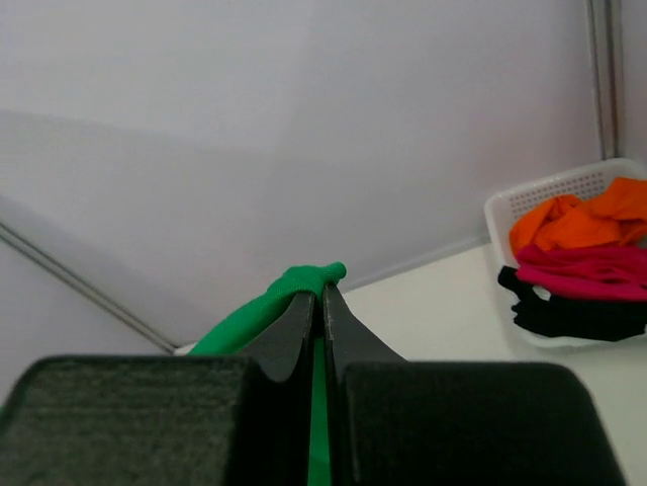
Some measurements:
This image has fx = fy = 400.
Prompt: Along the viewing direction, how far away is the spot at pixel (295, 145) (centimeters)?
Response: 73.5 cm.

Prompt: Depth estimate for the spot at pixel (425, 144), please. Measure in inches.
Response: The spot at pixel (425, 144) sits about 28.7 in away.

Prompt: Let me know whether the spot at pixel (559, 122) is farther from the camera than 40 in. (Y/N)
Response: N

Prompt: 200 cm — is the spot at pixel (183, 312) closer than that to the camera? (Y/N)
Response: Y

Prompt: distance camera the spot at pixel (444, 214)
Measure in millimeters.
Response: Its depth is about 838 mm.

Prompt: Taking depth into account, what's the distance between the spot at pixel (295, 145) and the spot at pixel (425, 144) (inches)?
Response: Roughly 9.4 in.

